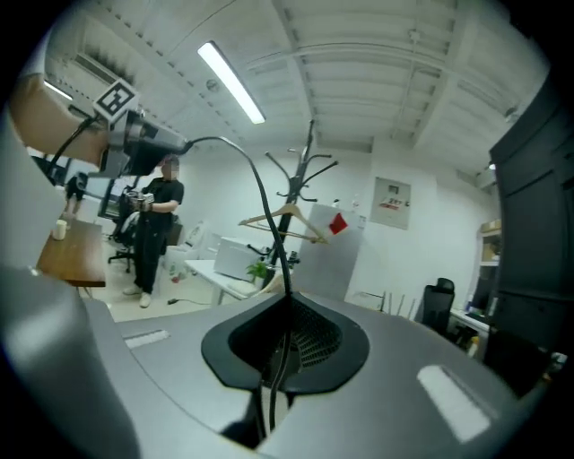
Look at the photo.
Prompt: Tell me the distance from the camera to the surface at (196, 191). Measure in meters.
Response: 2.66 m

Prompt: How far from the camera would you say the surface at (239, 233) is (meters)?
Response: 2.07 m

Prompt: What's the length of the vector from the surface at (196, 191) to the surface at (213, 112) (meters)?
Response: 1.69 m

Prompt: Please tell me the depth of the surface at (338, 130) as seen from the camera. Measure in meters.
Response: 1.71 m

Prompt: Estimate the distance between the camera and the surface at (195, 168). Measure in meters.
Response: 2.90 m

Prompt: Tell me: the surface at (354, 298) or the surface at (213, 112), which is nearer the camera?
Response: The surface at (354, 298)

